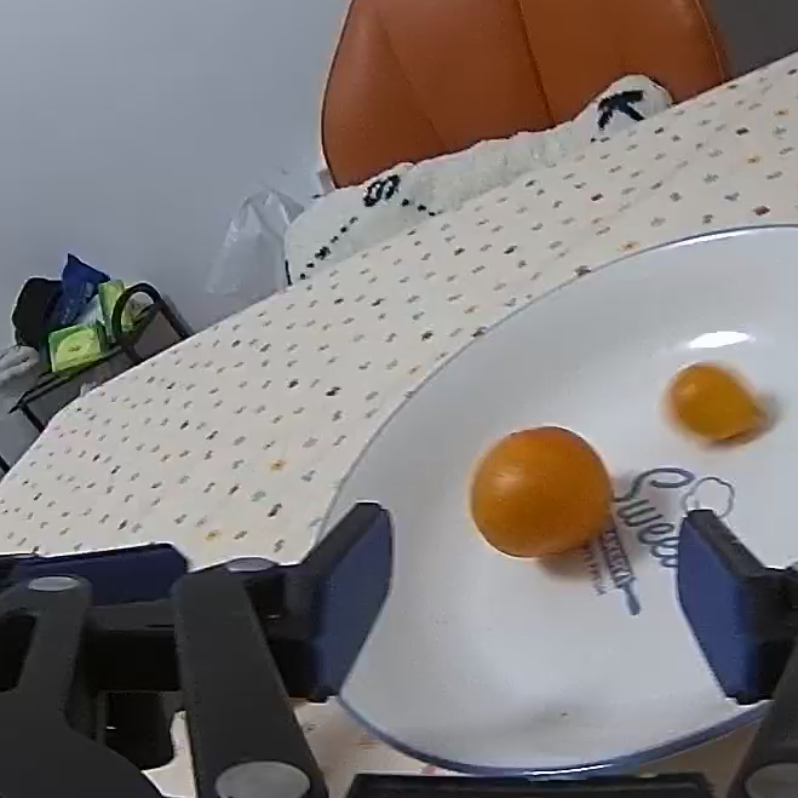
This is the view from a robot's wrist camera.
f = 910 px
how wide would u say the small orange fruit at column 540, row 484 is 41 millimetres
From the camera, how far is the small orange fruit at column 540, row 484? 253 millimetres
